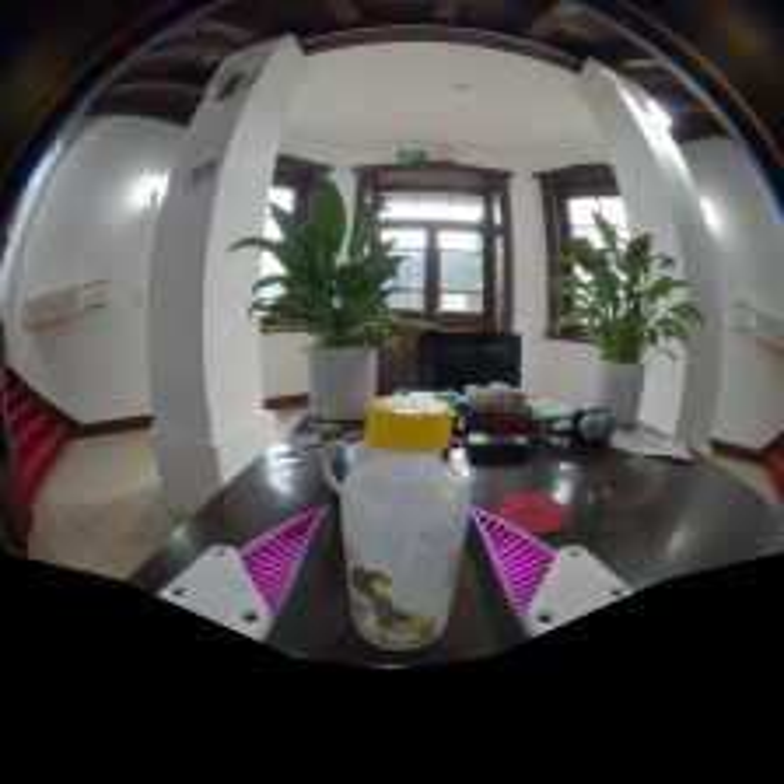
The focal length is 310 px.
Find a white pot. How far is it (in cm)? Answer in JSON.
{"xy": [341, 379], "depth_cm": 63.9}
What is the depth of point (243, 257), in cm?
124.1
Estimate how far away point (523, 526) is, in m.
0.28
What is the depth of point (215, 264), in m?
1.05
